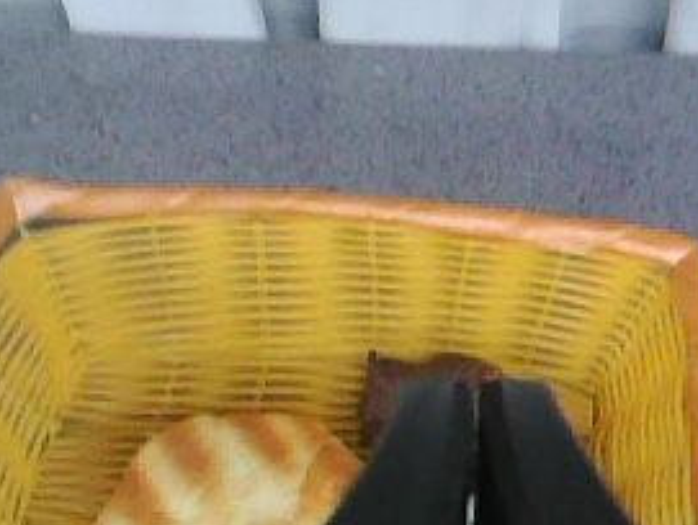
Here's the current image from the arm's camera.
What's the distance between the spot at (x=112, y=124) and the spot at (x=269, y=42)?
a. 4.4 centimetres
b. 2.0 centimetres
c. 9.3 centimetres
c. 9.3 centimetres

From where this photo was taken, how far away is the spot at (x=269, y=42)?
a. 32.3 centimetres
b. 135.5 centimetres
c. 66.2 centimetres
c. 66.2 centimetres

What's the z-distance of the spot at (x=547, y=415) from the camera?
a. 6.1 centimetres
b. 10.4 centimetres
b. 10.4 centimetres

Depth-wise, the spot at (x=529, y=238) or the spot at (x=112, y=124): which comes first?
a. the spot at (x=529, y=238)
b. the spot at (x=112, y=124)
a. the spot at (x=529, y=238)

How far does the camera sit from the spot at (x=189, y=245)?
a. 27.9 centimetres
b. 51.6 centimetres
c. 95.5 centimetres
b. 51.6 centimetres

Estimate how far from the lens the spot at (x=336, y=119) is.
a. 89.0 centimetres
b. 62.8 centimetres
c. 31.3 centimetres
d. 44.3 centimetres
b. 62.8 centimetres

